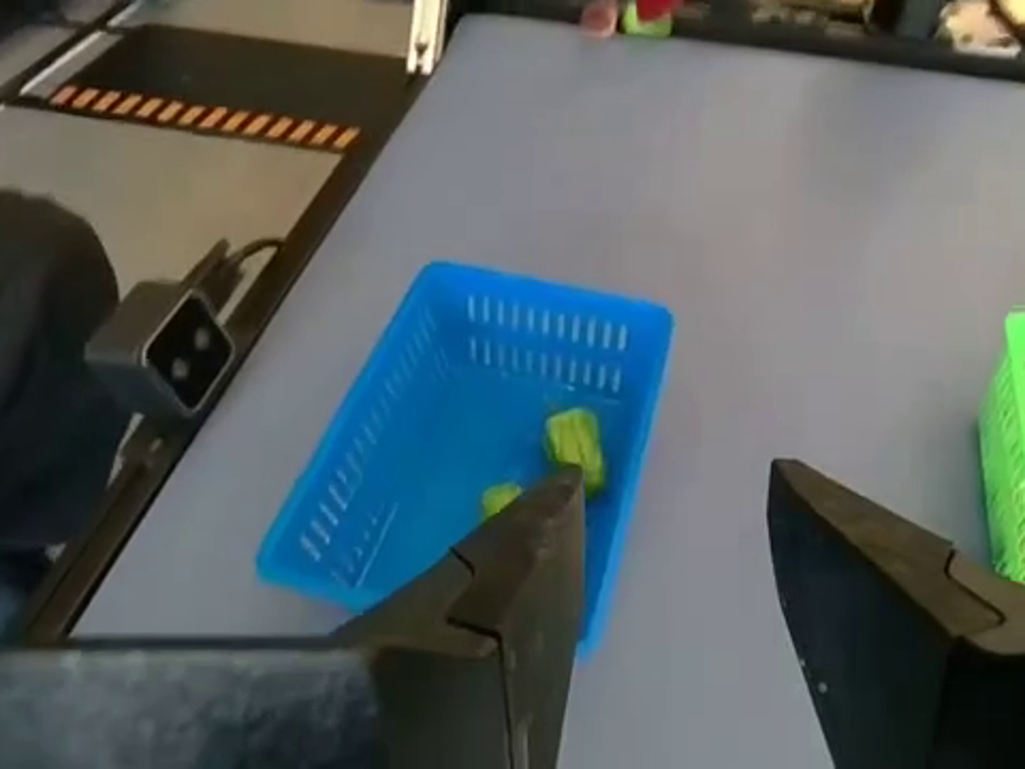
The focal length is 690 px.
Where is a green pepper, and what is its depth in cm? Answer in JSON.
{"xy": [571, 428], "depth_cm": 29.5}
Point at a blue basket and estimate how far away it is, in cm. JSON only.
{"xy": [505, 349], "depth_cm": 32.8}
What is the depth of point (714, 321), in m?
0.372
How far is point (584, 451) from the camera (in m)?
0.289
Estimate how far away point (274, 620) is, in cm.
26.4
